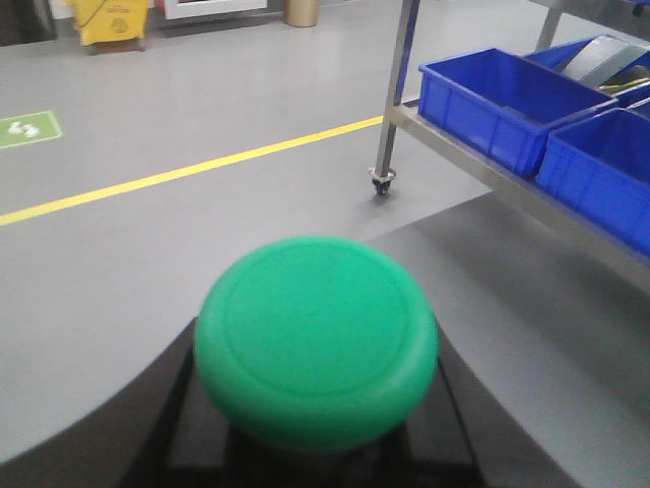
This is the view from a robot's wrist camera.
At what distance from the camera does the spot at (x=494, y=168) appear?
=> around 137.5 cm
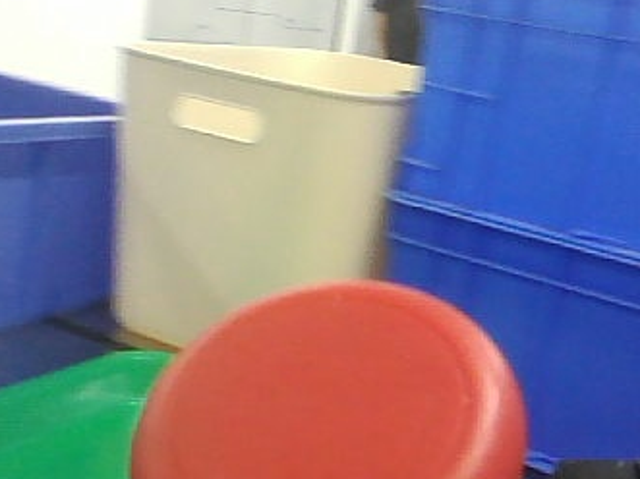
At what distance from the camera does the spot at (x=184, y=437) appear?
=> around 8.7 cm
